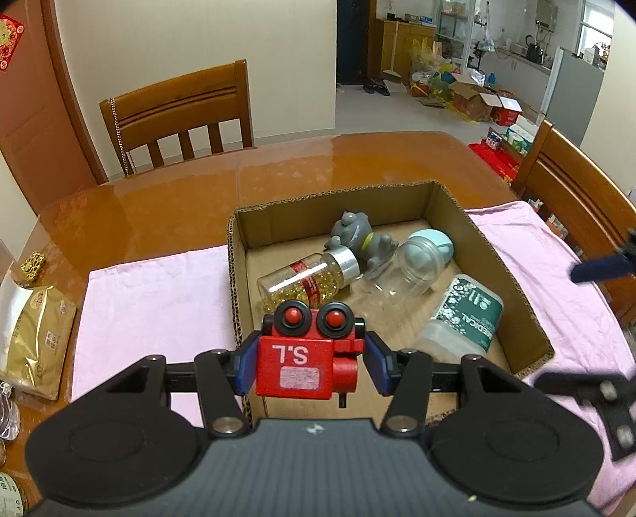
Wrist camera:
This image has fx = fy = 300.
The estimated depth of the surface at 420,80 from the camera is 287.3 cm.
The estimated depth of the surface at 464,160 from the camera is 50.9 cm.
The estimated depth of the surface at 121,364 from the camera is 25.8 cm.
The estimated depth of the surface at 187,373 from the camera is 9.1 cm.
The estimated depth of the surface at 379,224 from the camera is 36.4 cm.
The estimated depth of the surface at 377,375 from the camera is 11.4 cm.
